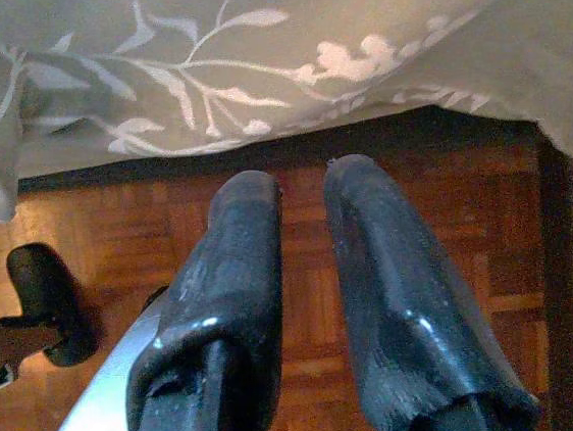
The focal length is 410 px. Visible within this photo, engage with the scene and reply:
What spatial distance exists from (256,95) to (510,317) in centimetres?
71.2

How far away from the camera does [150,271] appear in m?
0.689

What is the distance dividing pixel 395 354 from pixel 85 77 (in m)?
0.225

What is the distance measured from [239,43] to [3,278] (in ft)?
2.196

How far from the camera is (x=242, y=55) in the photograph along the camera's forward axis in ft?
0.701

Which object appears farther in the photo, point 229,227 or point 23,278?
point 23,278

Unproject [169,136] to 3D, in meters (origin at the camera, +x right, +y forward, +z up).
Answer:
(-0.072, 0.255, 0.048)

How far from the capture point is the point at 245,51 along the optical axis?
0.694 ft

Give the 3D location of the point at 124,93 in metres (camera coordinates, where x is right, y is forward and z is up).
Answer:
(-0.092, 0.235, 0.069)

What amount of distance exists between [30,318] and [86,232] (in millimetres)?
163

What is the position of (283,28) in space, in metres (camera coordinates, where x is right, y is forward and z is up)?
(-0.001, 0.200, 0.092)

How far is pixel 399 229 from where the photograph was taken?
0.065 meters

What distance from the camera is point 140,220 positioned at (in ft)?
2.205

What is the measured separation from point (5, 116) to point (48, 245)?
525 millimetres

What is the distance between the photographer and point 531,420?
6.0 centimetres

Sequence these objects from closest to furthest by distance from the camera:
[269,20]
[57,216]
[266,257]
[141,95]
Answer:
[266,257] → [269,20] → [141,95] → [57,216]

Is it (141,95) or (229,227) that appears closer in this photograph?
(229,227)

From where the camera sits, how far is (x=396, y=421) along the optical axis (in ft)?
0.198

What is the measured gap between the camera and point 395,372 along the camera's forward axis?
60 mm

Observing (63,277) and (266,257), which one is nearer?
(266,257)

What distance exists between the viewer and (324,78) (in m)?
0.218

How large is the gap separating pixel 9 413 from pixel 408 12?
0.887 metres

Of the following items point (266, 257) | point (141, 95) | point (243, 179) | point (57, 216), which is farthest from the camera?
point (57, 216)
